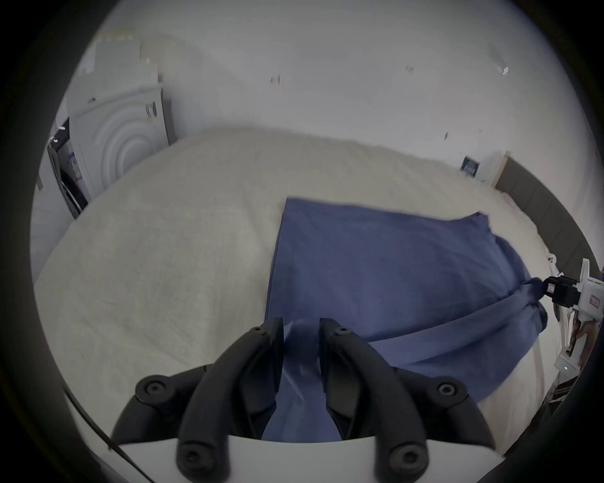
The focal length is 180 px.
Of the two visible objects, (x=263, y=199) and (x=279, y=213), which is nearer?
(x=279, y=213)

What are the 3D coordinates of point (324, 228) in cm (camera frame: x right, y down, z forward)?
(3.1, -2.0, 24.7)

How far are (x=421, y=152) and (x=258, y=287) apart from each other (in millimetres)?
1119

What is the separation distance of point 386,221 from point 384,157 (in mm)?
472

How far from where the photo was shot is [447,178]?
58.3 centimetres

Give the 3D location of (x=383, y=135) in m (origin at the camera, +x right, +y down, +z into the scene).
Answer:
(0.429, -0.569, 0.779)

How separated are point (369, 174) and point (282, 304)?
42.0cm

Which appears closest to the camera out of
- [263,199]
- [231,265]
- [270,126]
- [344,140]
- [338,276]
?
[338,276]

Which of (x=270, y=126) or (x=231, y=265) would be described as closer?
(x=231, y=265)

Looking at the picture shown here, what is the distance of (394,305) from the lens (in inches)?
6.86

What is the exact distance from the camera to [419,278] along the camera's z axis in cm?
19.9

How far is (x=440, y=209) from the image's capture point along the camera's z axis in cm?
37.8

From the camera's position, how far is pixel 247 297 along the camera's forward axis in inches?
7.56

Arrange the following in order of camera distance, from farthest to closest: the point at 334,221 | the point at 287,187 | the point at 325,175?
the point at 325,175, the point at 287,187, the point at 334,221

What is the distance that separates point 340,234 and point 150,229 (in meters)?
0.32

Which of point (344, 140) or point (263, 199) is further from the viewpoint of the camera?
point (344, 140)

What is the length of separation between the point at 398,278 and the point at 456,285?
0.10 m

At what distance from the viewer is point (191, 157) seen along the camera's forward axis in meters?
0.45

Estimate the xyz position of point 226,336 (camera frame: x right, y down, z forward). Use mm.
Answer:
(-79, 99, 159)

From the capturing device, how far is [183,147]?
0.53 metres

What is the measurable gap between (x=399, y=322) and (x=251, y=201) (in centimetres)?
29.1

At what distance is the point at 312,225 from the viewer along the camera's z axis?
261 millimetres

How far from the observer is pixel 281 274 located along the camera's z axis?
0.694ft
